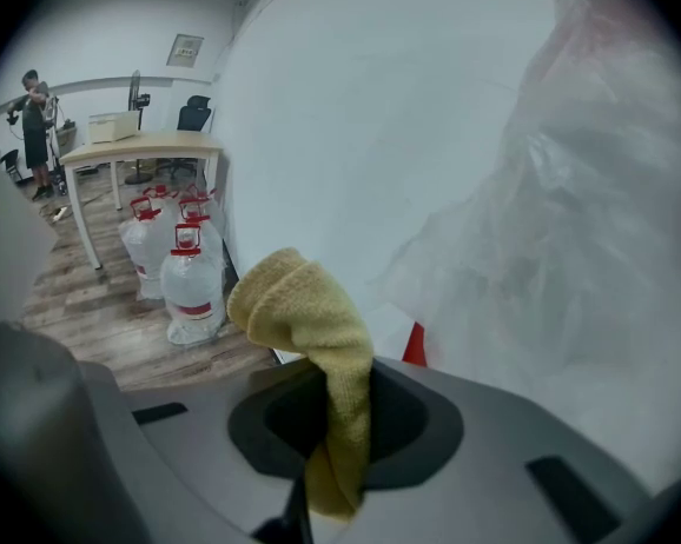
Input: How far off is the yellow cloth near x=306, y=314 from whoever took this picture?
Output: Approx. 3.4 inches
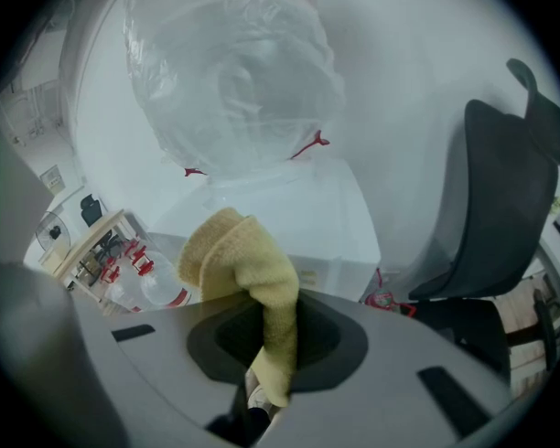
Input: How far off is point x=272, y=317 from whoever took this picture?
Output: Approx. 3.3 inches
